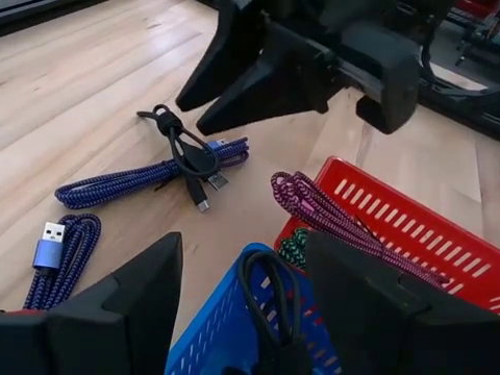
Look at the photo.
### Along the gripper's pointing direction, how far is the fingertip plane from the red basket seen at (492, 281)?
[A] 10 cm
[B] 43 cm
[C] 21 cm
[A]

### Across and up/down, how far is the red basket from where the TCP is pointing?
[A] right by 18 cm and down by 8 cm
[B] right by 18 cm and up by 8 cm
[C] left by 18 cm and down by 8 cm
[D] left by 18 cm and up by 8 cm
[A]

